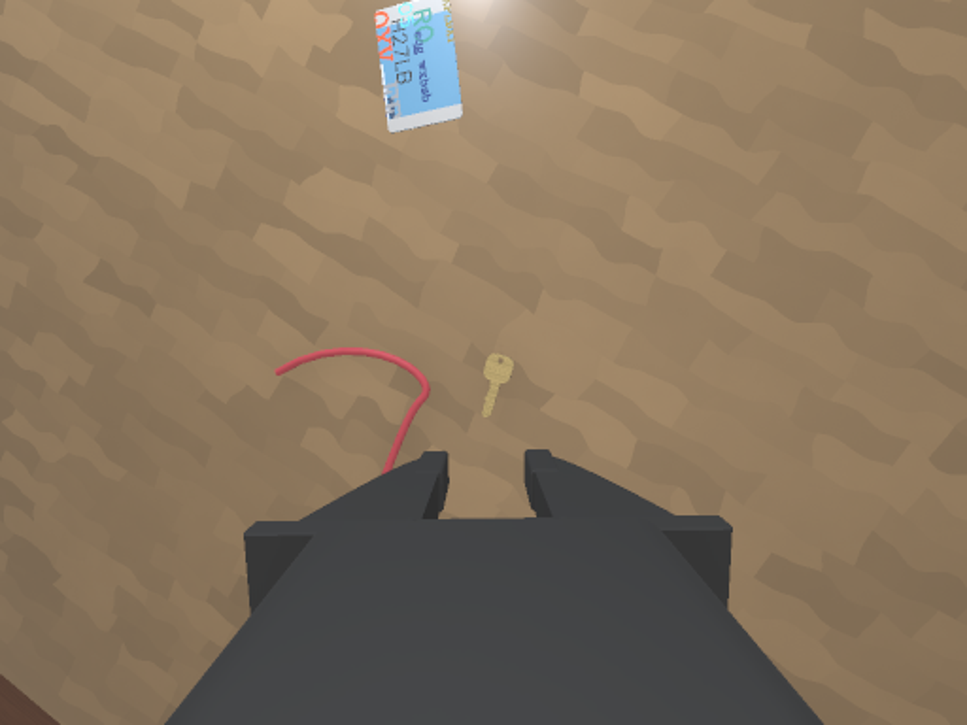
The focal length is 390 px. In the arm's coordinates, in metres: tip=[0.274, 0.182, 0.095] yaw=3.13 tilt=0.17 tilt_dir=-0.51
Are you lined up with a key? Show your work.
Key: at (495, 378)
Spot straight below the gripper: (511, 417)
Gap right in the picture ≈ -0.010 m
Gap up in the picture ≈ 0.028 m
Picture right, in the arm's axes = (cos(yaw), sin(yaw)) = (cos(3.13), sin(3.13)) = (-1.000, 0.012)
Picture up, in the arm's axes = (-sin(yaw), cos(yaw)) = (-0.012, -1.000)
Move = gap right · picture right + gap up · picture up = -0.010 · (-1.000, 0.012) + 0.028 · (-0.012, -1.000) = (0.010, -0.028) m
Goal = tip + move = (0.274, 0.182) + (0.010, -0.028) = (0.284, 0.154) m
Distance to move = √(0.010² + (-0.028)²) = 0.030 m
Lined up (within 0.02 m)? 0.030 ≥ 0.02, so no
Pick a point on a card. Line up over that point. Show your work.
Card: at (418, 65)
Spot straight below the gripper: (511, 417)
Gap right in the picture ≈ -0.061 m
Gap up in the picture ≈ 0.246 m
Picture right, in the arm's axes = (cos(yaw), sin(yaw)) = (cos(3.13), sin(3.13)) = (-1.000, 0.012)
Picture up, in the arm's axes = (-sin(yaw), cos(yaw)) = (-0.012, -1.000)
Move = gap right · picture right + gap up · picture up = -0.061 · (-1.000, 0.012) + 0.246 · (-0.012, -1.000) = (0.058, -0.247) m
Goal = tip + move = (0.274, 0.182) + (0.058, -0.247) = (0.332, -0.065) m
Distance to move = √(0.058² + (-0.247)²) = 0.254 m
Lined up already (within 0.02 m)? 0.254 ≥ 0.02, so no
